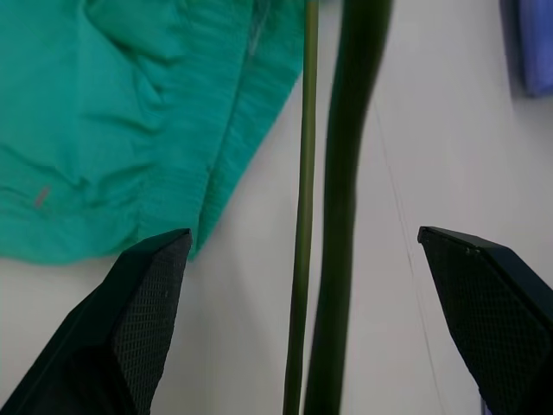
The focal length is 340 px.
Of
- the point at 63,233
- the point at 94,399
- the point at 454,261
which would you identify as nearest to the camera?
the point at 94,399

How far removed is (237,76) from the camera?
154 millimetres

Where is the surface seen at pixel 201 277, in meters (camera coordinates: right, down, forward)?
(-0.032, 0.031, 0.148)

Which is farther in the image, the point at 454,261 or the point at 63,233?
the point at 63,233

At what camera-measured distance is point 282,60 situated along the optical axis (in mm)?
170

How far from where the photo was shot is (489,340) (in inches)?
2.77

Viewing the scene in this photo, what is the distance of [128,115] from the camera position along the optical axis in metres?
0.128

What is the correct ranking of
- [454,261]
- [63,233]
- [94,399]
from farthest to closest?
[63,233] → [454,261] → [94,399]

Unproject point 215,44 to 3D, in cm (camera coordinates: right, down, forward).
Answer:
(-2.6, -7.0, 14.7)

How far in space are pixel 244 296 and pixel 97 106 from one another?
100 mm

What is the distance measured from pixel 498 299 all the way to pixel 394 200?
0.184 m

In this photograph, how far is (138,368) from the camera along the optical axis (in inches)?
2.57

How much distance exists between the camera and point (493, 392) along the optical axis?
69mm

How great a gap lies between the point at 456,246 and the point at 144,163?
11.0 cm

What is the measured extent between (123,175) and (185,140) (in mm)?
29

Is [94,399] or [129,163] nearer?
[94,399]

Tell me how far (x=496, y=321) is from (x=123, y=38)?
0.483 feet

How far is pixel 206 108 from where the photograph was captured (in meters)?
0.145

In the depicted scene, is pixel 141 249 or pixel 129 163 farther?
pixel 129 163

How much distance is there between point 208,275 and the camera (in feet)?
0.494

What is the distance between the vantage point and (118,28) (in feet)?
0.416

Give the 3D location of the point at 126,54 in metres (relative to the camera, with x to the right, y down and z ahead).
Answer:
(-0.057, -0.059, 0.131)
